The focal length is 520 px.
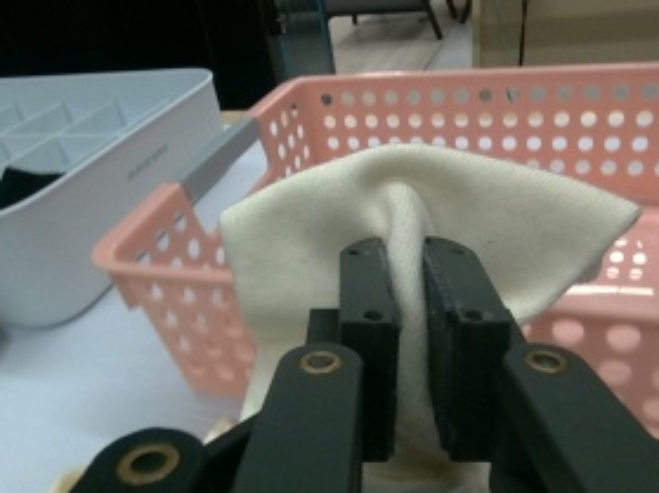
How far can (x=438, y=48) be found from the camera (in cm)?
294.8

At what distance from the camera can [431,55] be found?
2.861m

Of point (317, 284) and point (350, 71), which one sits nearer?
point (317, 284)

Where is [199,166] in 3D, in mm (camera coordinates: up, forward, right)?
(40, 260, -64)

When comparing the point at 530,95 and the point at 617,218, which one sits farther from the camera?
the point at 530,95

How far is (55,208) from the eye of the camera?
28.2 centimetres

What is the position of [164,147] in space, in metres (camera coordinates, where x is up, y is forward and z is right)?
(0.068, 0.361, -0.113)

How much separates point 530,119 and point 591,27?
1.275 m

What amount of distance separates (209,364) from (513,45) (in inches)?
57.59

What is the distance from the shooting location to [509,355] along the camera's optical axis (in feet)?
0.231

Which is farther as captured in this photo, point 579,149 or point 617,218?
point 579,149

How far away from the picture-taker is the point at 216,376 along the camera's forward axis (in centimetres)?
22.9

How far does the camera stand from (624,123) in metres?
0.289

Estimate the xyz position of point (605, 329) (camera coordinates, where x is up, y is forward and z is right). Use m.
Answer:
(-0.024, 0.142, 0.079)

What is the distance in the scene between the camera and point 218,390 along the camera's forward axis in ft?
0.779

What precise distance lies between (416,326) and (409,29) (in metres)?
3.623

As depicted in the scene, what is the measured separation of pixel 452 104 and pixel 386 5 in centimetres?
315.3

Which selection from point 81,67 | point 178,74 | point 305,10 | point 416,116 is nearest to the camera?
point 416,116

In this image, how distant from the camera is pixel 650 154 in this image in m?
0.292

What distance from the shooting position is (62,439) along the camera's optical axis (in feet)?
0.787

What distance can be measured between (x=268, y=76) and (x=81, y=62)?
1.621ft

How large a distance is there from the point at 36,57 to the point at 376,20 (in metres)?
2.932

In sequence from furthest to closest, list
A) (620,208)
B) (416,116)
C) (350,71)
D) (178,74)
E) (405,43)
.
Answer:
(405,43) > (350,71) > (178,74) > (416,116) > (620,208)
